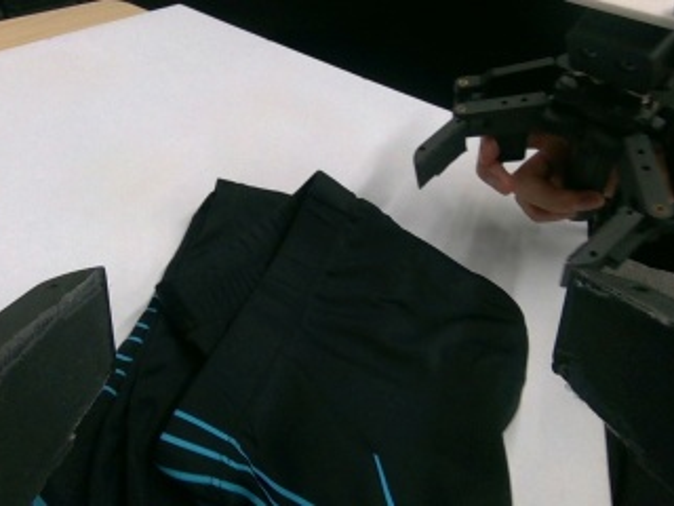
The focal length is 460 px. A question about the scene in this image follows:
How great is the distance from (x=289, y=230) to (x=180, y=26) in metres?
0.368

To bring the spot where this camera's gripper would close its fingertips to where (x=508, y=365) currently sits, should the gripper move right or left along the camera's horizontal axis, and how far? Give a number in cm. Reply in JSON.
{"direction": "right", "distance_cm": 8.4}

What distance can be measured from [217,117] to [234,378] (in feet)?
0.851

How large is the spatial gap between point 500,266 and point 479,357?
12.0 centimetres

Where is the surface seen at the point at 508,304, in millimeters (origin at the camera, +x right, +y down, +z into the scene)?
(95, 29, 266)

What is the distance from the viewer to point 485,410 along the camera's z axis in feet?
0.682

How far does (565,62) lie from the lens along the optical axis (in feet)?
0.888

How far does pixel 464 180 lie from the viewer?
0.410 m

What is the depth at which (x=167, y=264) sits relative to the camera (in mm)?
247

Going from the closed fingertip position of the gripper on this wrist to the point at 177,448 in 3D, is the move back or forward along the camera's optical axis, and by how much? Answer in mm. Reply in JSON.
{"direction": "forward", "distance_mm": 40}

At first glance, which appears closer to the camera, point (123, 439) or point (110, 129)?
point (123, 439)

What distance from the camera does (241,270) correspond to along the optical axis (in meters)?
0.233

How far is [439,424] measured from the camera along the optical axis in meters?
0.201

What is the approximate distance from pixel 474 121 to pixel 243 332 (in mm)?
181

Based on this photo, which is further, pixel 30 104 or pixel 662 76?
pixel 30 104

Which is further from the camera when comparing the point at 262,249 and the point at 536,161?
the point at 536,161

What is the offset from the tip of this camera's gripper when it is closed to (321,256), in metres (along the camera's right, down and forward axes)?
(-0.008, -0.006, 0.136)

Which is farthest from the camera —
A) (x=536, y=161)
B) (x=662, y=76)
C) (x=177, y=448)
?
(x=536, y=161)

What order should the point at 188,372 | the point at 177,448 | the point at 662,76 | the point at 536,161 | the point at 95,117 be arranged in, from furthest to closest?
the point at 95,117
the point at 536,161
the point at 662,76
the point at 188,372
the point at 177,448

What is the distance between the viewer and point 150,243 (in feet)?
0.835

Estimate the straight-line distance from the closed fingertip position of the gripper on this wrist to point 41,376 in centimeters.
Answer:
6.7

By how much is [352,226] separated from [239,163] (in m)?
0.122

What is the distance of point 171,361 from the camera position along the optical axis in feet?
0.625

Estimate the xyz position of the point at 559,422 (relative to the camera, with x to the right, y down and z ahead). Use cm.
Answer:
(11.5, 8.8, 24.9)

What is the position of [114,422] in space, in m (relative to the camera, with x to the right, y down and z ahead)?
(-0.082, 0.063, 0.161)

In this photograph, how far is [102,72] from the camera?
0.376 meters

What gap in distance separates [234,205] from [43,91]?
207 millimetres
